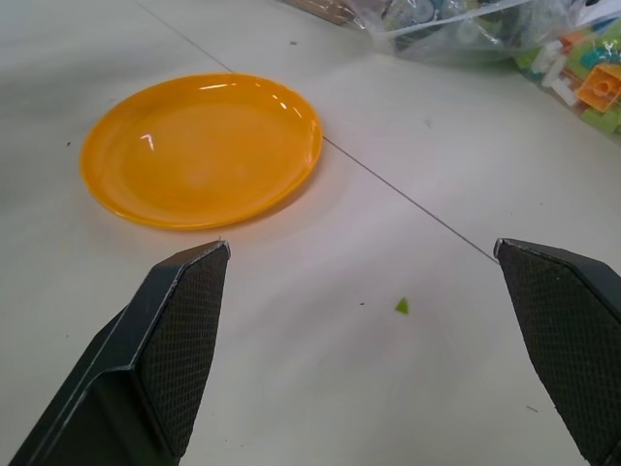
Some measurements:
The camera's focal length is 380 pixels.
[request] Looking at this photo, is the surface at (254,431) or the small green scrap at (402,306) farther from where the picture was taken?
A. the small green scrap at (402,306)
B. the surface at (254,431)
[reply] A
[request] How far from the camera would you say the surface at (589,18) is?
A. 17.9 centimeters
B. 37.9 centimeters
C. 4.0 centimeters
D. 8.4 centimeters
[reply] B
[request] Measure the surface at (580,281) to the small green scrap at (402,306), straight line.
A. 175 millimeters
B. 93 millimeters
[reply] A
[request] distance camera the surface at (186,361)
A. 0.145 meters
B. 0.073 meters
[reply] B
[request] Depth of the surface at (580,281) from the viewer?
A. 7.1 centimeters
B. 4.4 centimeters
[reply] A
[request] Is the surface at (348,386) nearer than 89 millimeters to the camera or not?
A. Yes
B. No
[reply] B
